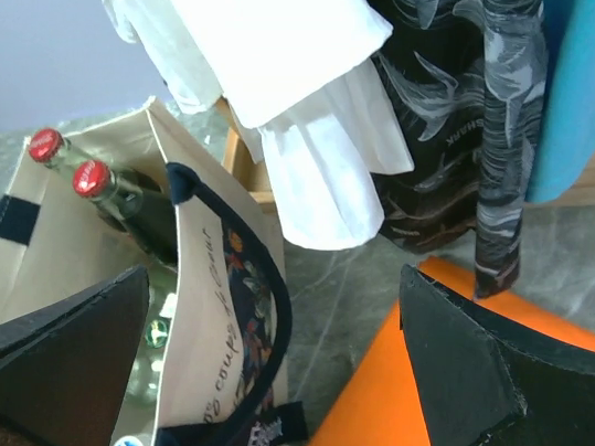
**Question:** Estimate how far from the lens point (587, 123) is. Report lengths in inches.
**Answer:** Close to 9.2 in.

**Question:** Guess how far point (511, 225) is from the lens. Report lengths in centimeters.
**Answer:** Roughly 28.4 cm from the viewpoint.

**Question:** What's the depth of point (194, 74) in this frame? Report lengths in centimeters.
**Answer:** Depth: 29.1 cm.

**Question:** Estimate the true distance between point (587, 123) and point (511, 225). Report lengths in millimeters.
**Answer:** My estimate is 76 mm.

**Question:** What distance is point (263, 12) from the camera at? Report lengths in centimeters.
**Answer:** I'd say 18.4 cm.

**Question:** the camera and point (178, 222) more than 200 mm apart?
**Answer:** Yes

